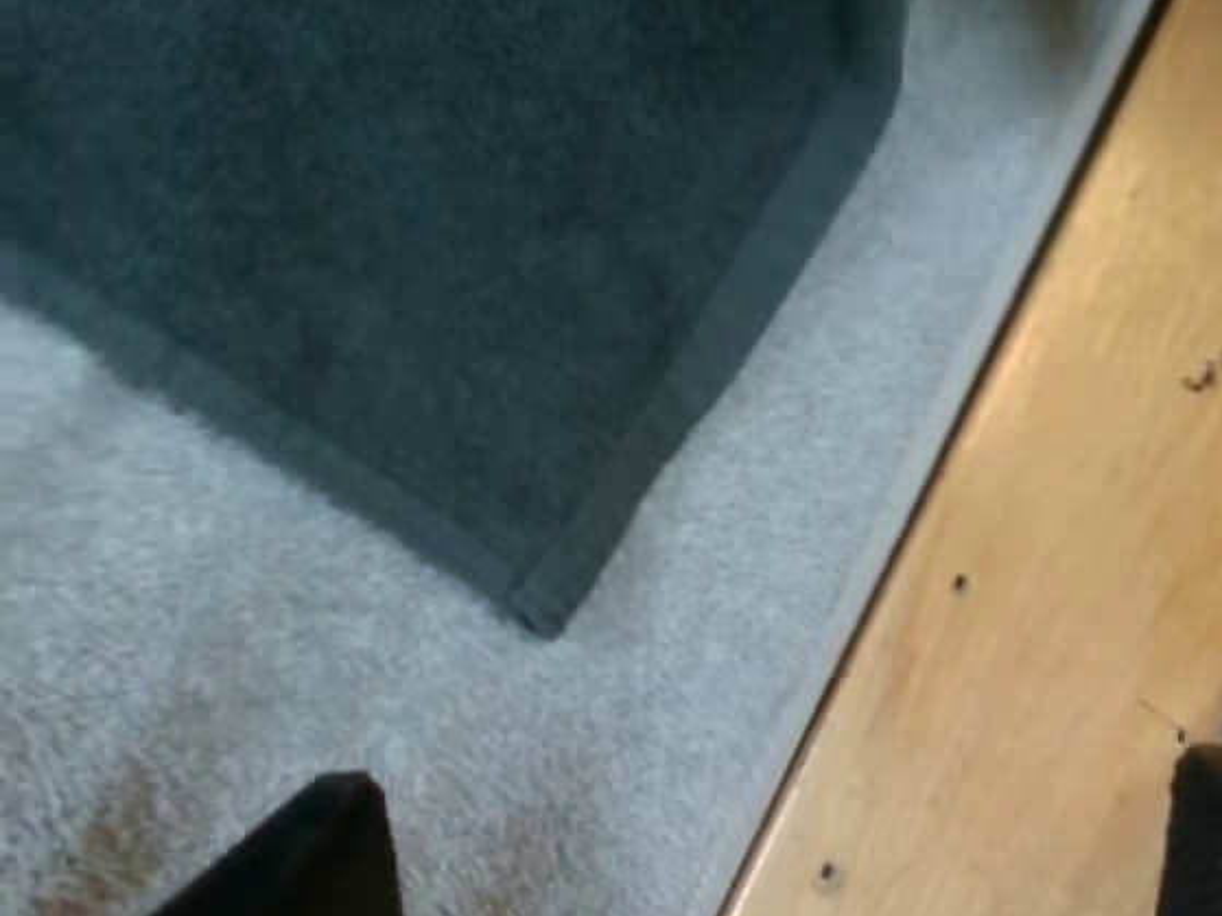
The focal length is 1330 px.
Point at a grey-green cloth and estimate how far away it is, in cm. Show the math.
Position in the image: (453, 239)
Endpoints: (40, 306), (774, 306)
Size in the image = 774 - 40 = 734 px
Actual size ≈ 13.5 cm
Depth = focal length · actual size / size in the image = 1330 · 13.5 / 734 = 24.5 cm
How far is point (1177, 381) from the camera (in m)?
0.315
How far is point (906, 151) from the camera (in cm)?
29.4
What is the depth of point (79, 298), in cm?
22.2
